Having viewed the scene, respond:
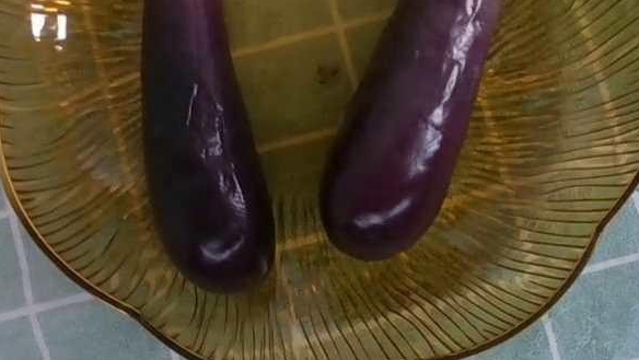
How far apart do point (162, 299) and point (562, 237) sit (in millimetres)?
147

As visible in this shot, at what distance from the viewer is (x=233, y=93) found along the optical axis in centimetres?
36.1

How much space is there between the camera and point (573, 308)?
374 millimetres

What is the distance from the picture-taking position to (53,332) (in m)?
0.381

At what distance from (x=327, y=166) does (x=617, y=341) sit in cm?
13.1

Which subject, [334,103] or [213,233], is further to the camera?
[334,103]

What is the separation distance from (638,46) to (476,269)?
0.331 ft

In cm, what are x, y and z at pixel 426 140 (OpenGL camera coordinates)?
(3.7, 1.4, -34.0)

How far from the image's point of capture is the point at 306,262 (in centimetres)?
37.9

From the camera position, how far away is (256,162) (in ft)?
1.182

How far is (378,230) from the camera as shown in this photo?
1.120ft

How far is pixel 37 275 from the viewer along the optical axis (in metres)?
0.384

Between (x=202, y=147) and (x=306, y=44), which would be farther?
(x=306, y=44)

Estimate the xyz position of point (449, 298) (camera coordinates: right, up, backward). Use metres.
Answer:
(0.049, -0.044, -0.366)

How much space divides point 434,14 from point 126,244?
14.0 cm

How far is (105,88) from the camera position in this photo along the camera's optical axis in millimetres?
391

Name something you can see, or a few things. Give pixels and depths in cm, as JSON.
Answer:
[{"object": "amber plate", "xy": [594, 218], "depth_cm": 34.9}]
